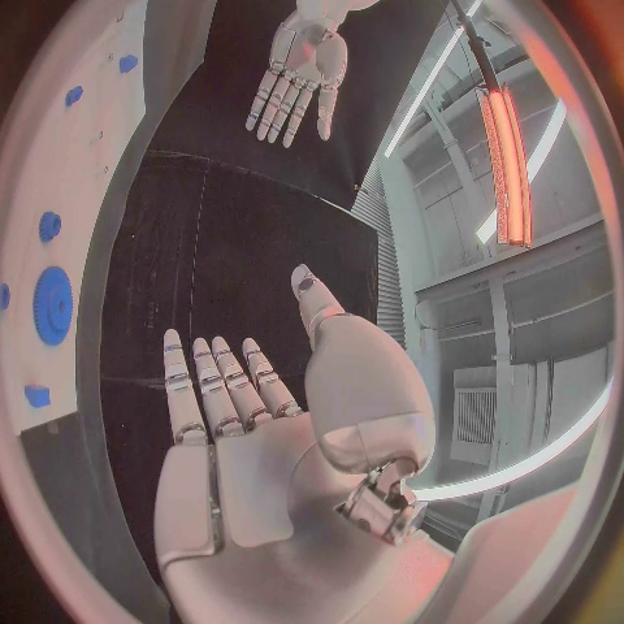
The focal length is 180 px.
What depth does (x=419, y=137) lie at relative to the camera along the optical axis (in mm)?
1737

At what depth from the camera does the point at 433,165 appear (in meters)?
1.839

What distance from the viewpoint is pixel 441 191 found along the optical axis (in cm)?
193.7

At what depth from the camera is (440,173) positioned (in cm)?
183.0

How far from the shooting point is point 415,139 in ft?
5.841

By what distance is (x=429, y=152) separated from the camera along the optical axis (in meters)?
1.803
